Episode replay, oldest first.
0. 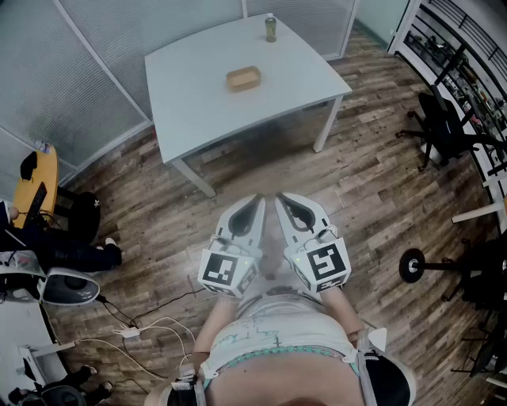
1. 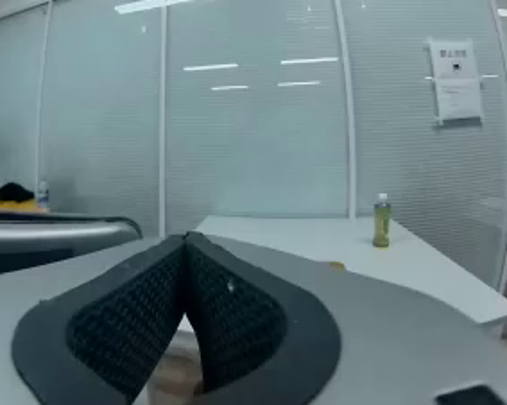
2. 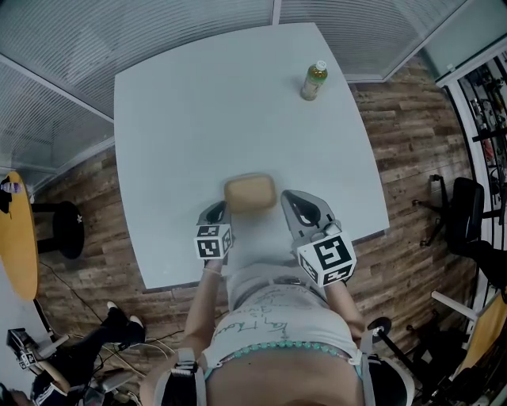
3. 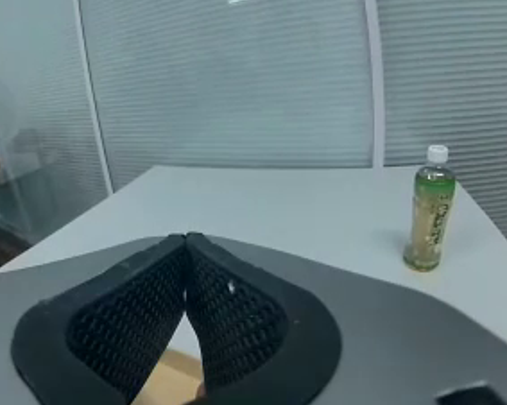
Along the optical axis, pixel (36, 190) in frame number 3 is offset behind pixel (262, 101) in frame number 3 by 0.55m.
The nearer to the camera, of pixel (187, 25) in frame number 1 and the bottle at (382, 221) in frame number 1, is the bottle at (382, 221) in frame number 1.
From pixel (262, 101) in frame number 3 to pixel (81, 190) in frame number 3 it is 1.05m.
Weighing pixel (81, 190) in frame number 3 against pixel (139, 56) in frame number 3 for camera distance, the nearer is pixel (139, 56) in frame number 3.
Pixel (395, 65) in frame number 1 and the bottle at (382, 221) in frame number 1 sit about 0.91m from each other.
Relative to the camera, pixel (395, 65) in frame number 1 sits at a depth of 1.40m.
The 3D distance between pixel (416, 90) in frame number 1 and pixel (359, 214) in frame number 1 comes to 0.76m.
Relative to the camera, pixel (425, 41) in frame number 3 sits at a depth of 0.66m.
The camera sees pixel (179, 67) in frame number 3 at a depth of 0.83m.
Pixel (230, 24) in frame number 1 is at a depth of 1.37m.
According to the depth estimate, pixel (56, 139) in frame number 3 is 1.13m from the camera.
